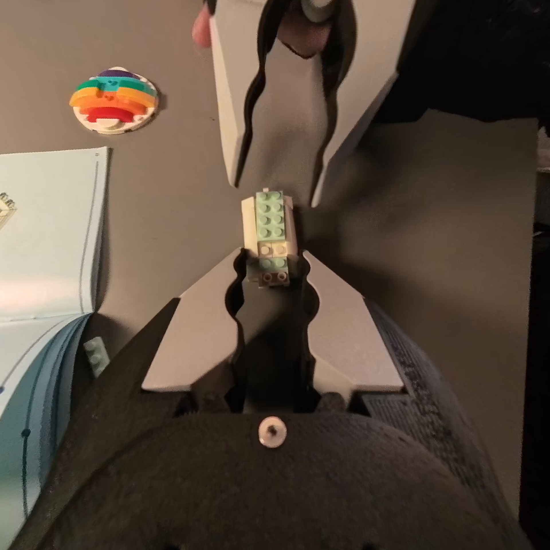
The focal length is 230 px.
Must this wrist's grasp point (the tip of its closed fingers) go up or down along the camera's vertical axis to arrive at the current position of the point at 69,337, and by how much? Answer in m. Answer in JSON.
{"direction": "down", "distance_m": 0.048}

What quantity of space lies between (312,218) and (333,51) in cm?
16.5

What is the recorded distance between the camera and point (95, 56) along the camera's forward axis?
0.202 metres

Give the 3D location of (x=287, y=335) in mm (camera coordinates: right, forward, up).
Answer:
(8, 141, -37)

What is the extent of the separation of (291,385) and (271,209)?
0.339 ft

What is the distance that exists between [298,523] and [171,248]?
149 mm

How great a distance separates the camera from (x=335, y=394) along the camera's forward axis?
60mm

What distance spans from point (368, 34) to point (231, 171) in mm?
78

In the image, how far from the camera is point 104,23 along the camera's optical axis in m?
0.215

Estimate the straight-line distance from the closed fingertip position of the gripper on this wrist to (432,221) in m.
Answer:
0.118

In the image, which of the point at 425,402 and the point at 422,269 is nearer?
the point at 425,402

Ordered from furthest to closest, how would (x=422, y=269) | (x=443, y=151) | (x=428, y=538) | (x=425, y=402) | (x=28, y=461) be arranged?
(x=443, y=151) > (x=422, y=269) > (x=28, y=461) > (x=425, y=402) > (x=428, y=538)

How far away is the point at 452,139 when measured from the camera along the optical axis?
0.191 metres

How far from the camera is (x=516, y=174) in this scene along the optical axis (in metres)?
0.183

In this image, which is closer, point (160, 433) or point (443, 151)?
point (160, 433)

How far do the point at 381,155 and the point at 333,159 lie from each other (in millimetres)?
101

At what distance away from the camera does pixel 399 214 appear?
0.169 meters

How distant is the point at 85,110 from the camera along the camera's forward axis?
0.176m

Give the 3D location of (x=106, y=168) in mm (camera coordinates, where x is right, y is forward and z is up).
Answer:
(-124, 170, 78)

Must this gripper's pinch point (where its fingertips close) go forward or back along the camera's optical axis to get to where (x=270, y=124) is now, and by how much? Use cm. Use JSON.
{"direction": "forward", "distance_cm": 3.7}

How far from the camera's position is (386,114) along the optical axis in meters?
0.192

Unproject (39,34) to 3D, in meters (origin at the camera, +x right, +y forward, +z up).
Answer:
(-0.212, 0.207, 0.216)

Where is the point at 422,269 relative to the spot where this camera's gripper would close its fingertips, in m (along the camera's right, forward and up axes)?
(0.100, 0.005, -0.012)

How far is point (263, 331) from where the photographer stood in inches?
5.56

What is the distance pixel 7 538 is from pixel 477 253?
0.967ft

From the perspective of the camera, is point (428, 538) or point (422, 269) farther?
point (422, 269)

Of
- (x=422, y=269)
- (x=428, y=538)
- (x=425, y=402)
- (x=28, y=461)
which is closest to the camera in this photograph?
(x=428, y=538)
